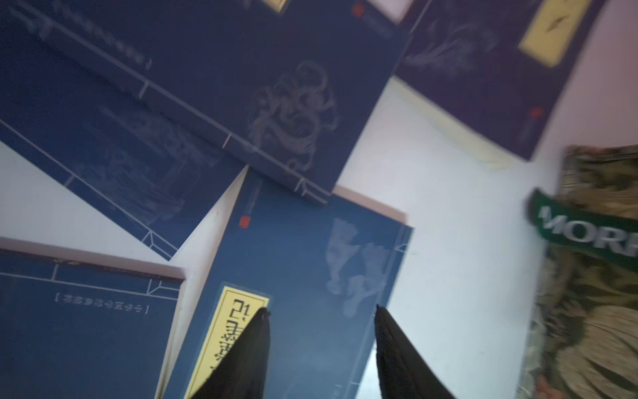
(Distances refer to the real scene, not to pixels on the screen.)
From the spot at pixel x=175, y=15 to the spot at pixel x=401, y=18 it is 16 cm.
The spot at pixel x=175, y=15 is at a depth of 13 cm.
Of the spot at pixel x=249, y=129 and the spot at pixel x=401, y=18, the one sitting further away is the spot at pixel x=401, y=18.
